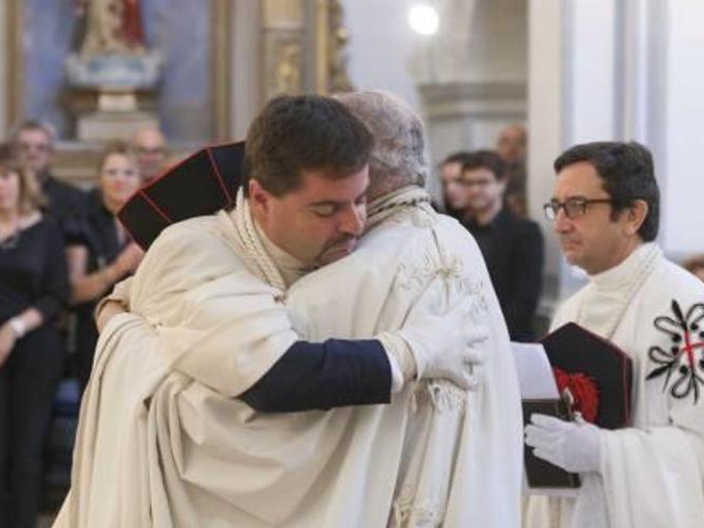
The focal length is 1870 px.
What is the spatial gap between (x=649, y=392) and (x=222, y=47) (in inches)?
387

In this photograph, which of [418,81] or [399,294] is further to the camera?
[418,81]

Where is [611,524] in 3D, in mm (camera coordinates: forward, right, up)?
(3829, 532, -533)

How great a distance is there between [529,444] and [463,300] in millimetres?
849

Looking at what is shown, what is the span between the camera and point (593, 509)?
3862 mm

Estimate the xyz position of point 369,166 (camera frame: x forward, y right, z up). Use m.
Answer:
(3.01, 0.03, 0.16)

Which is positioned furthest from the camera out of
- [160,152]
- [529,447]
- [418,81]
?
[418,81]

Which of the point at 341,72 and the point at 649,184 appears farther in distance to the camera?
the point at 341,72

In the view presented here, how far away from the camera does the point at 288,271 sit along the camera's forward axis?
9.74 feet

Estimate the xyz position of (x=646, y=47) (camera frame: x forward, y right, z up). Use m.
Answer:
(7.94, 1.25, 0.92)

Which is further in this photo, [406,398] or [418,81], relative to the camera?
[418,81]

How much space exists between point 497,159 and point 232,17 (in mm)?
5402

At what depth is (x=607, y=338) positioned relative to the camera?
398 cm

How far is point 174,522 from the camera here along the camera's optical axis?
9.58 ft

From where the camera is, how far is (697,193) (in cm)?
791

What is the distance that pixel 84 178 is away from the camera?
12845mm

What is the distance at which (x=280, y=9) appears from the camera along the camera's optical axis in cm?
1314

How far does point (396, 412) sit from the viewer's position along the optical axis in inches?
115

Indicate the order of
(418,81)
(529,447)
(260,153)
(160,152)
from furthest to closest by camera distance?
1. (418,81)
2. (160,152)
3. (529,447)
4. (260,153)

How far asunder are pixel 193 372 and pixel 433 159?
9.65 meters

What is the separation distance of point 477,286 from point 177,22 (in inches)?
427

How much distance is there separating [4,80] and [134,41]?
973 mm

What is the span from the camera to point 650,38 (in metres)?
7.93
